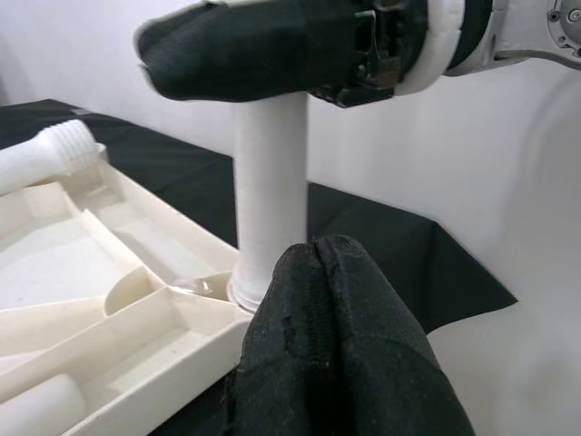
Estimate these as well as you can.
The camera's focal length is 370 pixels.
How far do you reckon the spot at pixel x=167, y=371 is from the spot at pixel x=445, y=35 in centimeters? Around 19.4 centimetres
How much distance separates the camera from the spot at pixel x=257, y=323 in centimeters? Around 7.0 centimetres
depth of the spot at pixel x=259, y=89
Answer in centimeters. Around 12.0 centimetres
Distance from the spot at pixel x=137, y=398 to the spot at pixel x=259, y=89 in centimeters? Around 15.6 centimetres
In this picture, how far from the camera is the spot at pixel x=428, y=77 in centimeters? Around 14.3 centimetres
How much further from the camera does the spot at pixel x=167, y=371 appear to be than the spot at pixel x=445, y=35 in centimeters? Around 5.7 centimetres
